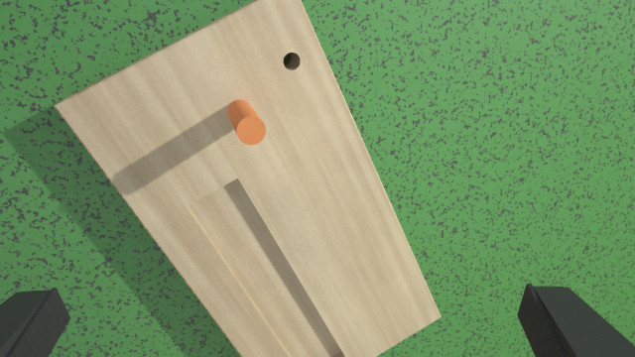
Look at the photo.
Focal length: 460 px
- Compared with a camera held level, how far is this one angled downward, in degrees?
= 65
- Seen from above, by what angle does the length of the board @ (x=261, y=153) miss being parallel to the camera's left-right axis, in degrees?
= 64
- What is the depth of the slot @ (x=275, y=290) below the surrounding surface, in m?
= 0.004
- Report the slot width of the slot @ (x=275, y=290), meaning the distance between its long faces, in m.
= 0.018
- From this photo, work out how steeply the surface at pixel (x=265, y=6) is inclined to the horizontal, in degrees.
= 0
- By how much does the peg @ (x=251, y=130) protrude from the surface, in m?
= 0.025
